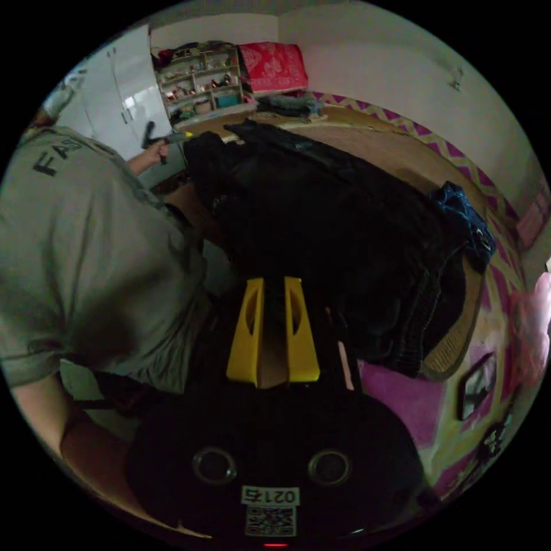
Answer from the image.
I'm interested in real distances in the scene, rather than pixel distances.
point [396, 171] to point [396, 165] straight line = 9.4 cm
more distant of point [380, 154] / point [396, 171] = point [380, 154]
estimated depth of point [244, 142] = 55.3 cm
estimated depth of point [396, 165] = 46.3 cm
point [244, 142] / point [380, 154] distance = 61.7 cm
